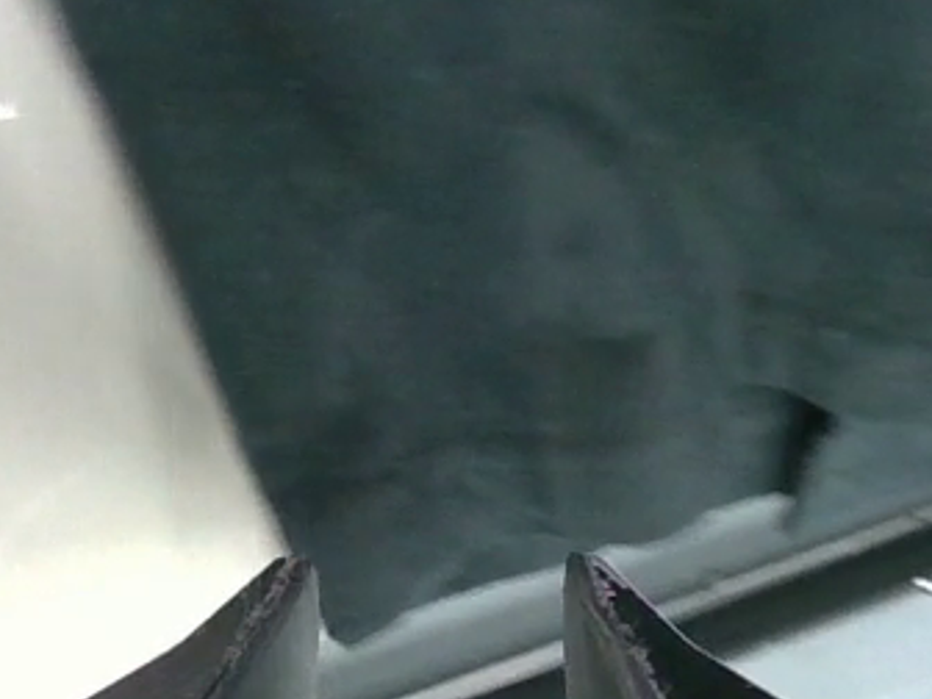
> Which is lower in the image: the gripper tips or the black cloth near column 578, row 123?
The gripper tips.
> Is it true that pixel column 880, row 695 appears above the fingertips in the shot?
No.
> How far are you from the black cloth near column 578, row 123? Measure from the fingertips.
6.4 cm.
